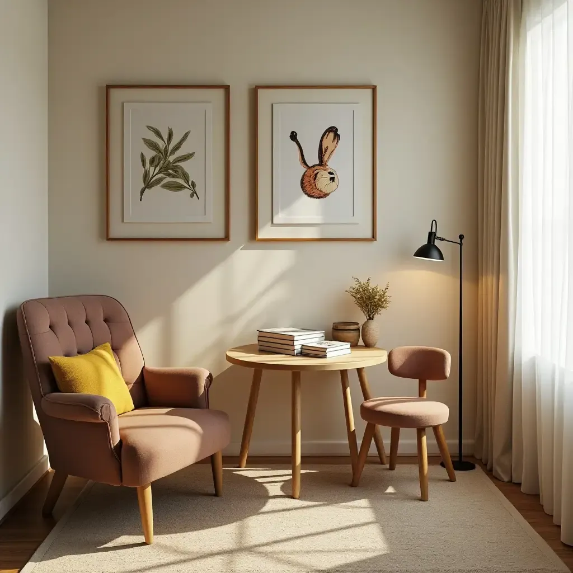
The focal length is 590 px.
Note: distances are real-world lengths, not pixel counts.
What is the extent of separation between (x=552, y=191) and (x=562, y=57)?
0.60m

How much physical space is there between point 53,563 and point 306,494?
1218mm

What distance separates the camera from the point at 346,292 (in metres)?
3.62

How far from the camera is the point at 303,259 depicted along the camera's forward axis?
3611 mm

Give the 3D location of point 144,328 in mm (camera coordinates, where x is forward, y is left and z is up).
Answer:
(3594, 868, -255)

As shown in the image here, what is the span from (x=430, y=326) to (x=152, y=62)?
234cm

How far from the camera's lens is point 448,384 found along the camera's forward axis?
366cm

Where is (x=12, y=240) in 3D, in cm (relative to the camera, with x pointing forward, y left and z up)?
(298, 139, 23)

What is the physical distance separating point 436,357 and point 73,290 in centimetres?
217

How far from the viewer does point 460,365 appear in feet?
11.1

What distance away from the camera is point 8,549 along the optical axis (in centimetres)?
242

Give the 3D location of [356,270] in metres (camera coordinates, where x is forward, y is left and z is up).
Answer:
(3.62, -0.43, 0.10)

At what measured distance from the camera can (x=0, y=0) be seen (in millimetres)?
2818

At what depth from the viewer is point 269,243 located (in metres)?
3.60

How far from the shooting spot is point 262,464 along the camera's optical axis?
3430mm

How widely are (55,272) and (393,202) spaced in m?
2.10

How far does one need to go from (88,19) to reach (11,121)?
964 mm

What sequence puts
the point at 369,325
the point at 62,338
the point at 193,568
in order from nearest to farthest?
the point at 193,568 → the point at 62,338 → the point at 369,325

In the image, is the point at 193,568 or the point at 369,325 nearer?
the point at 193,568

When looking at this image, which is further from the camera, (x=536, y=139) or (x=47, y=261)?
(x=47, y=261)

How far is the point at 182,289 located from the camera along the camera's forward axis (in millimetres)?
3592

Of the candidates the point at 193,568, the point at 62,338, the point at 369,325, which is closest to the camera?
the point at 193,568

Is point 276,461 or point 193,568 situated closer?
point 193,568
